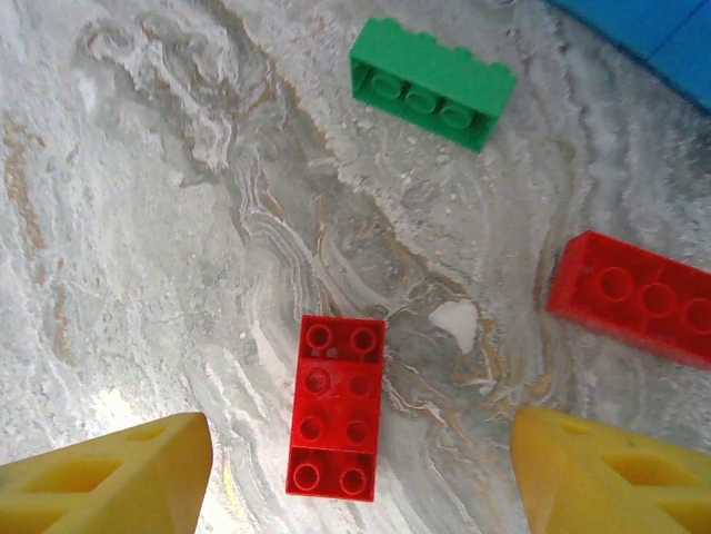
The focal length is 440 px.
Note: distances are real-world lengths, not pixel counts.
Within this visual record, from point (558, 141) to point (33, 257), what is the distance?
23.9 cm

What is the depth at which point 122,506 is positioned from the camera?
0.062 meters

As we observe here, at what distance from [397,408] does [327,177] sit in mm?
103

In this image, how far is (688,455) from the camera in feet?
0.225

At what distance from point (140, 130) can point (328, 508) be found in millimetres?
184

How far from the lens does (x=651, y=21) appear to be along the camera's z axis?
16.1cm

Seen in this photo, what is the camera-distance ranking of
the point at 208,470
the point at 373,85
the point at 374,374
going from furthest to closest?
the point at 373,85 → the point at 374,374 → the point at 208,470

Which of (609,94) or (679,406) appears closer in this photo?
(679,406)

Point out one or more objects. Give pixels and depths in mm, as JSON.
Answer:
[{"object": "red brick", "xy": [337, 421], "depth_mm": 156}, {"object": "green brick", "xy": [431, 85], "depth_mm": 165}, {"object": "table", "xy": [166, 221], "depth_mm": 192}]

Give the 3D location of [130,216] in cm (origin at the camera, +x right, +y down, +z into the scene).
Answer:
(-10.1, -2.3, 19.3)

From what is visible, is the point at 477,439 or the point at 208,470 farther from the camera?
the point at 477,439

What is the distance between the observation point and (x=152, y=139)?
19.9 cm

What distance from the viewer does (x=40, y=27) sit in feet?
0.697

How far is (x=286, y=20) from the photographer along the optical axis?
0.683 ft

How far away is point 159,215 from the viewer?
0.193m

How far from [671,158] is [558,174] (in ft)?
0.166

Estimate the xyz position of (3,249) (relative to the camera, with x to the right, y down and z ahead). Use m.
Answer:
(-0.158, -0.008, 0.192)

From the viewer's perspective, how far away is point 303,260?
0.613 feet
